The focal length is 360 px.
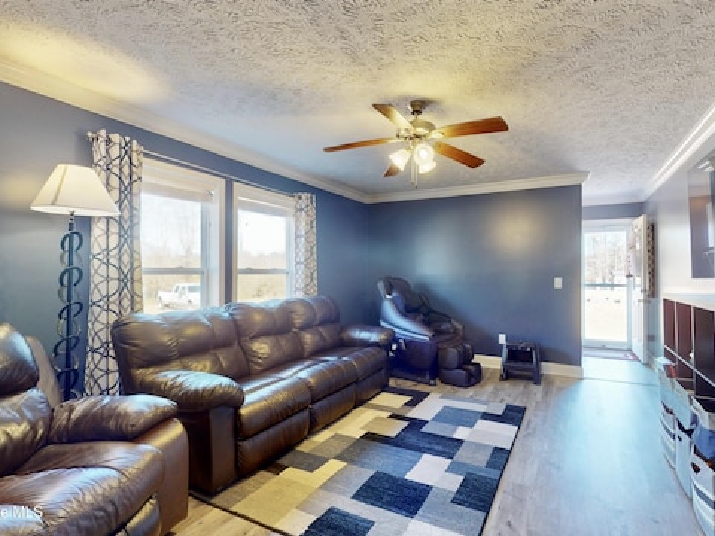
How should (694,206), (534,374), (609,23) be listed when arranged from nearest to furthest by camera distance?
(609,23)
(694,206)
(534,374)

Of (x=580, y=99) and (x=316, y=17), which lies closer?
(x=316, y=17)

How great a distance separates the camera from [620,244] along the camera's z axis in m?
5.10

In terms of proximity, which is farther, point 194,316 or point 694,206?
point 194,316

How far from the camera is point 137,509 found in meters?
1.54

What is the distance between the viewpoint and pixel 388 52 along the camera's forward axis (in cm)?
184

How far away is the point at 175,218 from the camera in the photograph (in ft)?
10.8

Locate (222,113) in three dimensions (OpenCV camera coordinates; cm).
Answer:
(-95, -112, 277)

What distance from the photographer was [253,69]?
2.12m

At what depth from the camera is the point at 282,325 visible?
134 inches

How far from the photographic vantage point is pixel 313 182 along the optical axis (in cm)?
449

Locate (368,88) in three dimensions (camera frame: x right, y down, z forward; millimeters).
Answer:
(87, -1111, 2228)

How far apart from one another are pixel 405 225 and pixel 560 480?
3.72 m

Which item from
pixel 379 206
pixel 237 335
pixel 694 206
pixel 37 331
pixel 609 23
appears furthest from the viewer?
pixel 379 206

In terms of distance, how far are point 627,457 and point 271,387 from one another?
2428mm

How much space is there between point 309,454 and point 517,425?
1.63m

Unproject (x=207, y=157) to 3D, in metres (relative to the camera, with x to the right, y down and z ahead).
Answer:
(-1.28, -0.98, 3.38)

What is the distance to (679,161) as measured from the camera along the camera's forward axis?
3.02m

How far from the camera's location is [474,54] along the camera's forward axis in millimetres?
1796

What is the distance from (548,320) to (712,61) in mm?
3062

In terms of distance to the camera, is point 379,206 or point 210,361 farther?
point 379,206

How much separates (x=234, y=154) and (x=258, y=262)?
1.12 metres

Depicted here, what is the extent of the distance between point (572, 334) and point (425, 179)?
2590 millimetres
